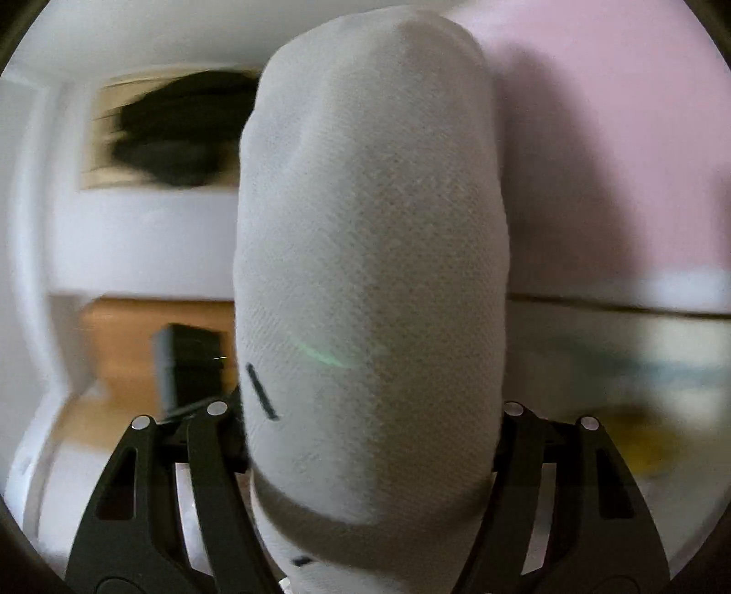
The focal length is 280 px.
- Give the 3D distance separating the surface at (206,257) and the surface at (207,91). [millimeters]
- Best guess: 1144 mm.
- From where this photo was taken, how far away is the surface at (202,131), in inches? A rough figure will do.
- Estimated at 51 in.
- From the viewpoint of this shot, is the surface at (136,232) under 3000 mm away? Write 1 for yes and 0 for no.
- 1
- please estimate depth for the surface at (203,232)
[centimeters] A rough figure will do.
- Maybe 172 cm.
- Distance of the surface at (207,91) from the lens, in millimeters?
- Depth: 1195 mm.
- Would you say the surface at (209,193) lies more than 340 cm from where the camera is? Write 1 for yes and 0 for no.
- 0
